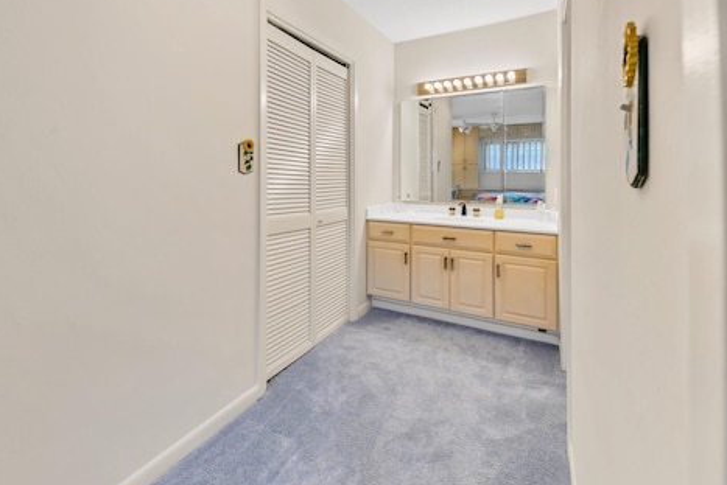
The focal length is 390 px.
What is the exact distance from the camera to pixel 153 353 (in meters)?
1.51

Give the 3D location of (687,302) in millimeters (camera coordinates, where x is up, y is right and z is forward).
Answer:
(-48, 272, 328)

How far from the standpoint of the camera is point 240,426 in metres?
1.85

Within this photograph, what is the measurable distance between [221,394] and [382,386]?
2.71 ft

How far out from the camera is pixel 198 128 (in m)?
1.59

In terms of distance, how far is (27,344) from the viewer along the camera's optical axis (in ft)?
3.77

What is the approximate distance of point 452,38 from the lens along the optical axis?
10.2 ft

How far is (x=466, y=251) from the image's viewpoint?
284 cm

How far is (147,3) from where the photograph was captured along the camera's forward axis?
53.0 inches

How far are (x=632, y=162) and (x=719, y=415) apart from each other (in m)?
0.37

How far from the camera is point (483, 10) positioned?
2681 millimetres

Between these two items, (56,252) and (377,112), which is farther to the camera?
(377,112)

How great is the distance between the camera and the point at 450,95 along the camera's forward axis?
10.6ft

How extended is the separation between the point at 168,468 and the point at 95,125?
4.29ft

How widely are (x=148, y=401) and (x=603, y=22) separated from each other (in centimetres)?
183

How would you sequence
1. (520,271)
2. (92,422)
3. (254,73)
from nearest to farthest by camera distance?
(92,422), (254,73), (520,271)

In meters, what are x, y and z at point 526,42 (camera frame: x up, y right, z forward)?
(1.56, 1.27, 2.85)

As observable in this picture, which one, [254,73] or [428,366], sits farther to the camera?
[428,366]

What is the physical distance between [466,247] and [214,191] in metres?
1.83

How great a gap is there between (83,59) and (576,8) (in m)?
1.63

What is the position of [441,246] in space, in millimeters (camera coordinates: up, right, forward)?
(-12, 591, 2940)

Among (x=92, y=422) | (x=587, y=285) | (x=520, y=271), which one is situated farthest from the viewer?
(x=520, y=271)
